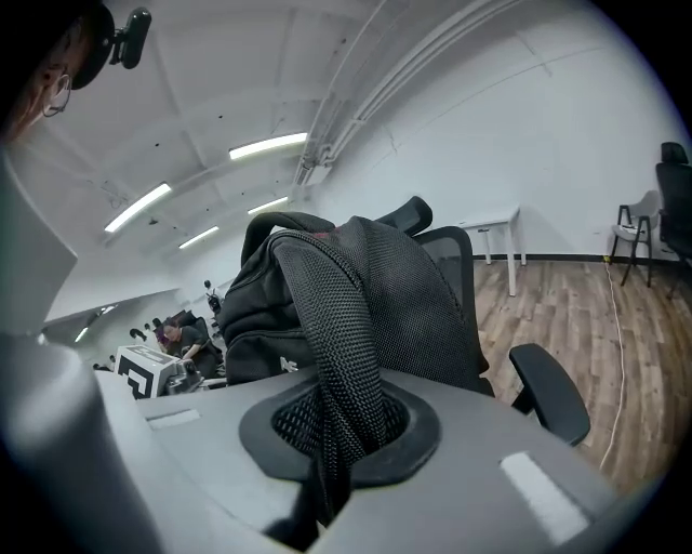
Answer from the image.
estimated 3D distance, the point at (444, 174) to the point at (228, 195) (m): 5.27
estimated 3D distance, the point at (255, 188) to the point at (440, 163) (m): 4.87
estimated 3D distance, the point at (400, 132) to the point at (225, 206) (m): 5.03
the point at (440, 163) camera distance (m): 2.02
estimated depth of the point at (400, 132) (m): 2.23
